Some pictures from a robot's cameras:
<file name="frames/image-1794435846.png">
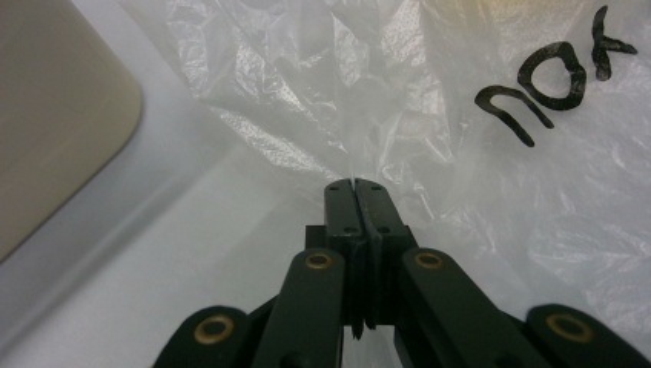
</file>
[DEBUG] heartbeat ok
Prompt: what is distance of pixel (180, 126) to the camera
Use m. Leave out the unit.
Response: 0.146

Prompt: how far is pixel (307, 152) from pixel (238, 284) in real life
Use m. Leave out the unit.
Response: 0.055

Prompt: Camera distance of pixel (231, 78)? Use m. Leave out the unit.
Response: 0.140

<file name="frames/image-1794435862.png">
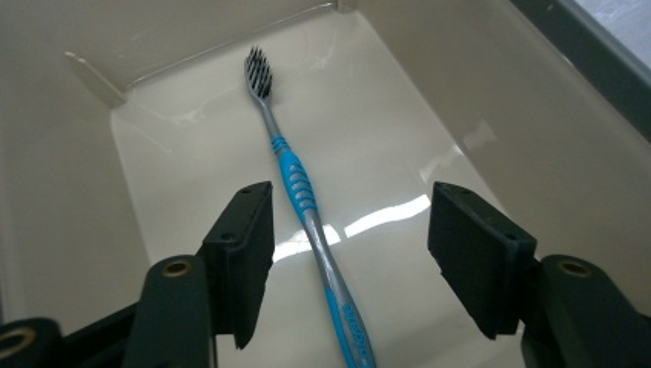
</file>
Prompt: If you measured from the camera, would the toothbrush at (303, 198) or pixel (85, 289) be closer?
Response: pixel (85, 289)

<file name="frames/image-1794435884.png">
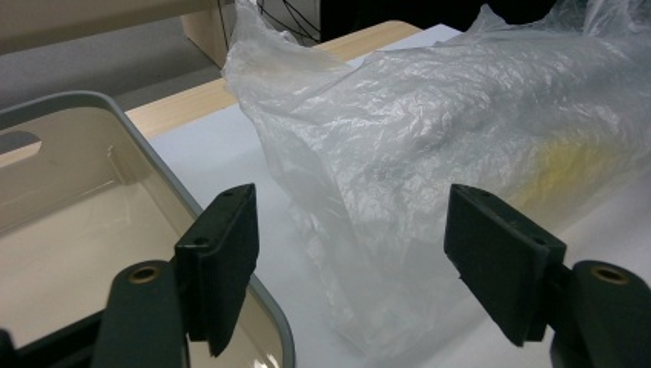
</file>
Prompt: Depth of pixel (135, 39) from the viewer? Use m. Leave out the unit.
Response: 2.007

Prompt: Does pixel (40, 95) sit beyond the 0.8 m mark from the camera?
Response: Yes.

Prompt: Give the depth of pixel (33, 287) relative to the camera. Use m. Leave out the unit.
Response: 0.229

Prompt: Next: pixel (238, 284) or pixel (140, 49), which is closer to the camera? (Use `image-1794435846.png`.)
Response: pixel (238, 284)

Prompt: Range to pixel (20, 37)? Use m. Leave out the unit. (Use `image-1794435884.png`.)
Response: 1.167

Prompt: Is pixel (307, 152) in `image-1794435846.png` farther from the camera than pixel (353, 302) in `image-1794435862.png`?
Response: No.

